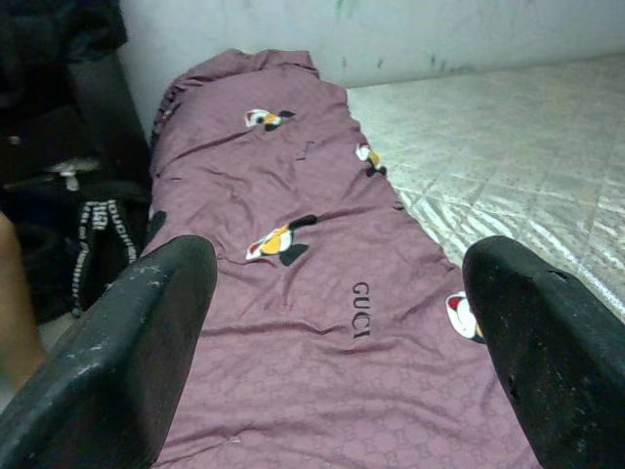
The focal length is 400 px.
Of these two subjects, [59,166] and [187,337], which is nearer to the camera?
[187,337]

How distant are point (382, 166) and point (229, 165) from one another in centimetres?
32.5

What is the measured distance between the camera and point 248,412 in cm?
41.7

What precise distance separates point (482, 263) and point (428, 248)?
20.43 inches

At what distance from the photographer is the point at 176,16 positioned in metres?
1.079

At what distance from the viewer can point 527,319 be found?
0.073 meters

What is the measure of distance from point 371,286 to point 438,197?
30.1 centimetres

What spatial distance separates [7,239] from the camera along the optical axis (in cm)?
69.4

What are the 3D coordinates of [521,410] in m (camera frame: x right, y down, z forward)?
(0.039, 0.034, 0.075)

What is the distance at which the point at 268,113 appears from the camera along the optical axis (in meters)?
1.014

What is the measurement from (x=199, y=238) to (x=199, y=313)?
0.058ft

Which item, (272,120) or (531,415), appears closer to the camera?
(531,415)

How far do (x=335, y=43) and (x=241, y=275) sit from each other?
0.908m

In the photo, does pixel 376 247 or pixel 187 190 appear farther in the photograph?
pixel 187 190

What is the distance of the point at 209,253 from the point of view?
10.1 centimetres

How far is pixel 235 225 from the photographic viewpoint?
0.692 metres

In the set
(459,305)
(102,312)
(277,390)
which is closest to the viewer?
(102,312)

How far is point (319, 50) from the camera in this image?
3.978ft

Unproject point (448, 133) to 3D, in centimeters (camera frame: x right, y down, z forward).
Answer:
(33.0, -24.8, 97.7)

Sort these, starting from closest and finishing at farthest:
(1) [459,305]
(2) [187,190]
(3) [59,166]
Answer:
(1) [459,305] → (2) [187,190] → (3) [59,166]

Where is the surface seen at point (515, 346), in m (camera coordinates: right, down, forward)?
(0.039, 0.022, 0.077)

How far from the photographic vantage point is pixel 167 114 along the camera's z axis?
108.1cm

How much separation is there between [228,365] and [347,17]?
108.5 cm
